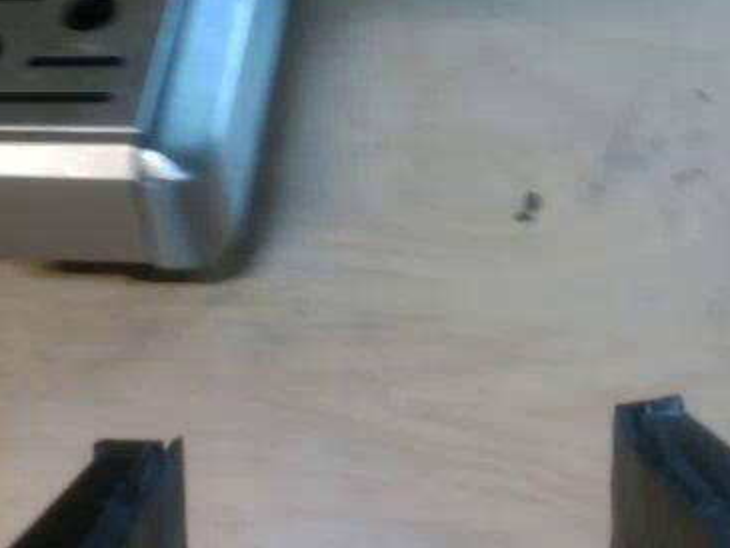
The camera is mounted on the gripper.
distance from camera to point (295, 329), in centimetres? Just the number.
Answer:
40.5
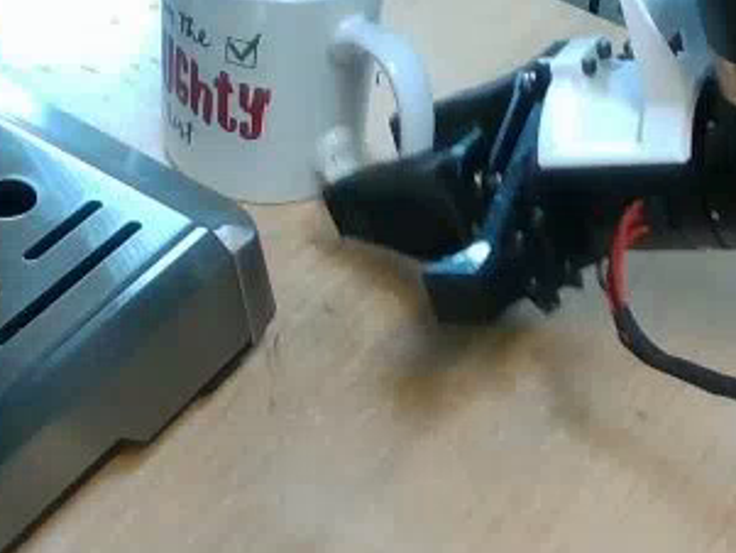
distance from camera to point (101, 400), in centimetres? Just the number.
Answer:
43.7
